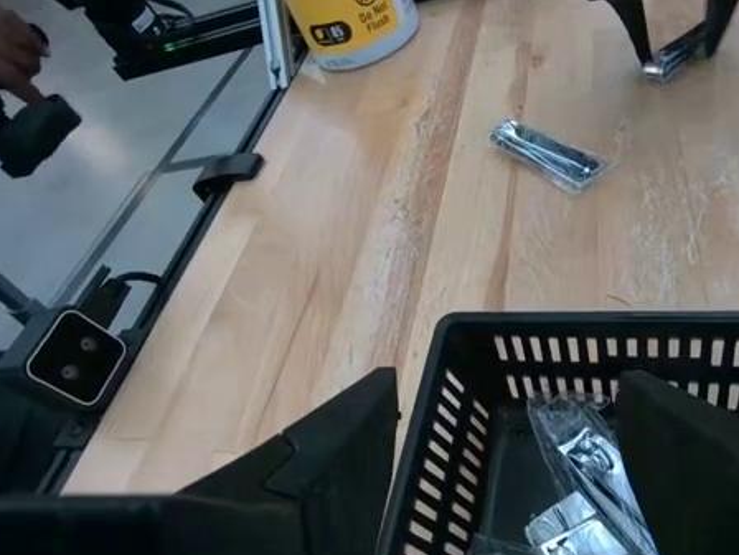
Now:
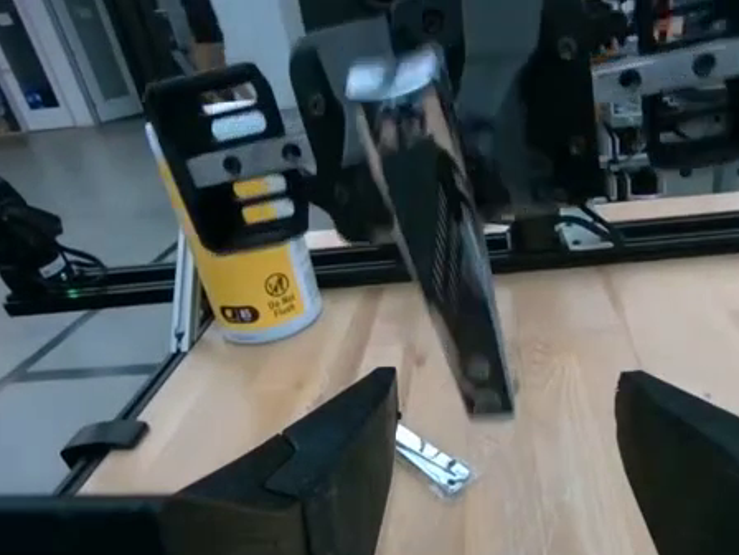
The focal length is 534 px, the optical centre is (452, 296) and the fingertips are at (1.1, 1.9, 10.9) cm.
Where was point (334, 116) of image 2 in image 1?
out of view
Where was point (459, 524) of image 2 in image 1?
[589, 215]
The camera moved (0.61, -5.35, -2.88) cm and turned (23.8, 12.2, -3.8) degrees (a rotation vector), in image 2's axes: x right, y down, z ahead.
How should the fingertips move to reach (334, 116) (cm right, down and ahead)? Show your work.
In image 1: out of view, so can't triangulate
Estimated depth ≈ 14.3 cm
Right of the camera = (x - centre x) · depth / focal length = (334 - 452) · 14.3 / 534 = -3.2 cm
Down from the camera = (y - centre y) · depth / focal length = (116 - 296) · 14.3 / 534 = -4.8 cm
Offset = (right, down, depth) - fingertips = (-3.2, -4.8, 14.3) - (1.1, 1.9, 10.9) = (-4.3, -6.7, 3.4) cm
Would the fingertips close on that exact spot? no
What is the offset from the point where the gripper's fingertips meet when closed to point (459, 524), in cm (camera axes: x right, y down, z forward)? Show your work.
In image 1: (589, 215)
Lens distortion: small
Without the rotation = (589, 215) rotated by (-23.8, -12.2, 3.8) degrees = (470, 446)
Disparity in y = 446 - 524 = -78 px
Pixels from centre = 446 - 296 = 150 px
Depth = (focal length · move down - pixels from centre · move ahead) / disparity = (534 · (-5.35) - 150 · (-2.88)) / (-78) = (-2856.9 - (-432)) / (-78) = -2424.9 / (-78) = 31.1 cm
Right of the camera = (x - centre x) · depth / focal length = (459 - 452) · 31.1 / 534 = 0.4 cm
Down from the camera = (y - centre y) · depth / focal length = (524 - 296) · 31.1 / 534 = 13.3 cm
Offset = (right, down, depth) - fingertips = (0.4, 13.3, 31.1) - (1.1, 1.9, 10.9) = (-0.7, 11.4, 20.2) cm
Would the fingertips close on that exact spot? no
